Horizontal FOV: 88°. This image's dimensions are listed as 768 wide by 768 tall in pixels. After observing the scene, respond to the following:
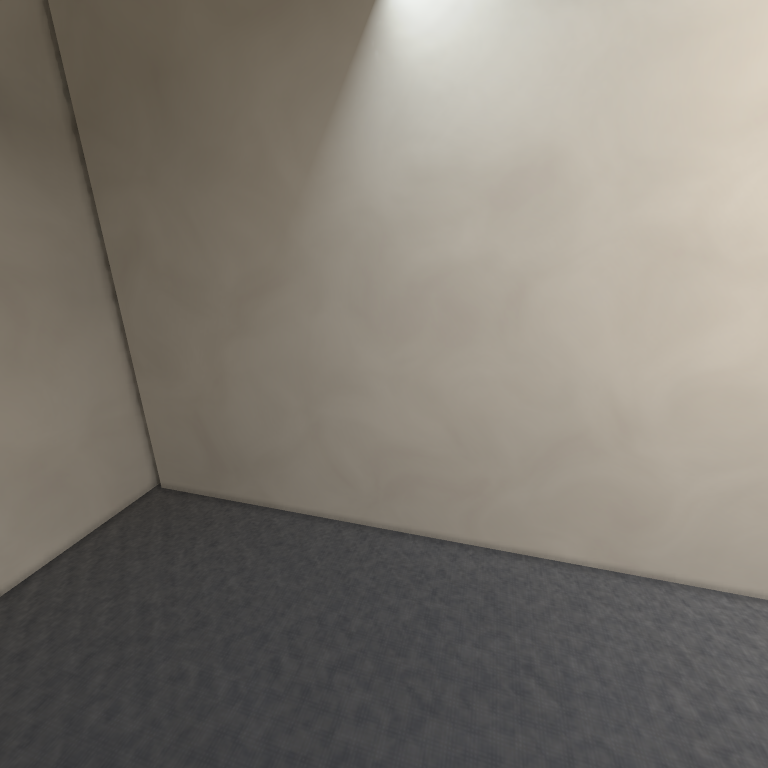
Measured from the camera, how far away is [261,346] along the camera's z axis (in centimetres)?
158.5

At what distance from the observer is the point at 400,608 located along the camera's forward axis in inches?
53.12

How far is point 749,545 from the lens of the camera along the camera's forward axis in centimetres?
132.7

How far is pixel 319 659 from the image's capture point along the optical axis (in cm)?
118.6

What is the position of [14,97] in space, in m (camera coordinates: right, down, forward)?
(-1.242, -0.963, 1.320)

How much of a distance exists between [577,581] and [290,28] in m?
2.08

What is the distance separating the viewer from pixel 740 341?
44.99 inches

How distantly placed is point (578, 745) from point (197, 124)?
2.16 metres

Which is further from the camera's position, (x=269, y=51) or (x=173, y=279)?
(x=173, y=279)

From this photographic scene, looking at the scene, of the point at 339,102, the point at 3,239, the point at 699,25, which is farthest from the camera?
the point at 3,239

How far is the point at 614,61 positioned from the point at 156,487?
8.057ft

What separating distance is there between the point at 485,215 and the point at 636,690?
1.44 m

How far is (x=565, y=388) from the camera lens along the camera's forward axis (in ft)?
4.33

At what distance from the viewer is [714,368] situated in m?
1.18

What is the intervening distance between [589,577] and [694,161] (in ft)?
4.53

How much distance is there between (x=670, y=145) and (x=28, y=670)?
2340 mm

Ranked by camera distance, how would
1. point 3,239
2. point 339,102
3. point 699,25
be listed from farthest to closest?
point 3,239
point 339,102
point 699,25

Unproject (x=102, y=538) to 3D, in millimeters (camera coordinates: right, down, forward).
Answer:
(-1203, 660, 1679)

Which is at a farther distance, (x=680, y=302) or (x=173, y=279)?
(x=173, y=279)

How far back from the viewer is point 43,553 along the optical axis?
5.031 ft

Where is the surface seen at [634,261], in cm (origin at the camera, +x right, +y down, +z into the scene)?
(73.2, -35.8, 114.8)

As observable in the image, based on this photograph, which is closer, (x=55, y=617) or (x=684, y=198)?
(x=684, y=198)

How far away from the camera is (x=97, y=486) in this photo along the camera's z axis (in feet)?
5.67
